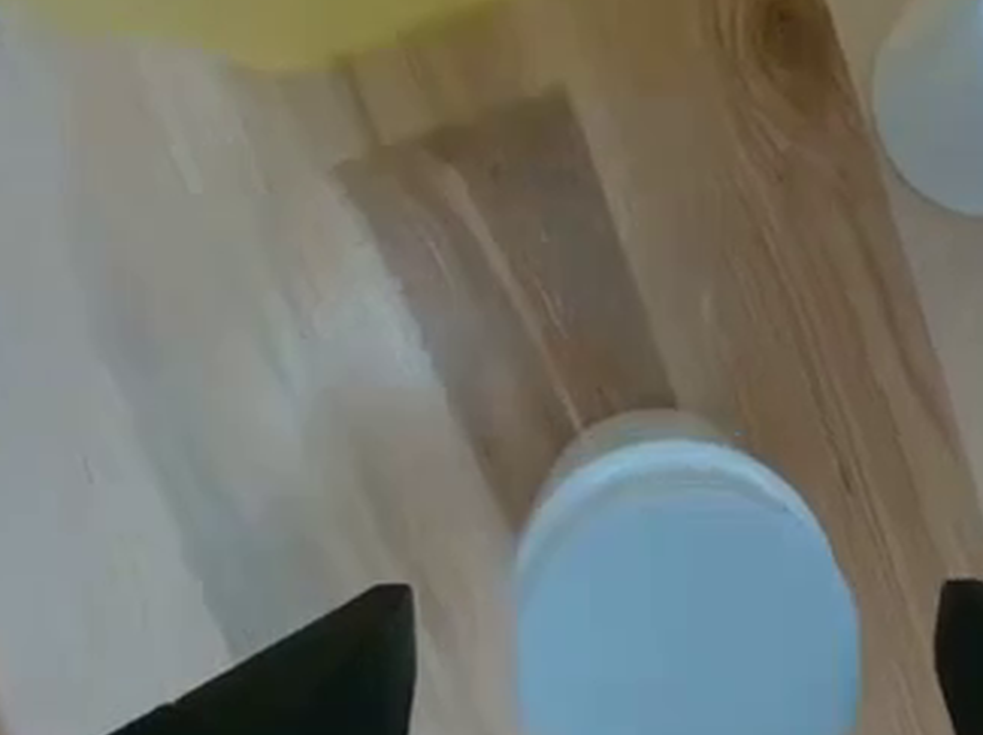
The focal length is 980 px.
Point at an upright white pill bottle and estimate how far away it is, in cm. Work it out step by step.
Pixel: (682, 663)
Endpoints: (515, 618), (857, 618)
Size in the image = 857 - 515 = 342 px
True size ≈ 3.4 cm
Depth = focal length · true size / size in the image = 980 · 3.4 / 342 = 9.7 cm
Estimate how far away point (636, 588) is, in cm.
9.7
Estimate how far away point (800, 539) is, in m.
0.096
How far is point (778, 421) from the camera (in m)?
0.165
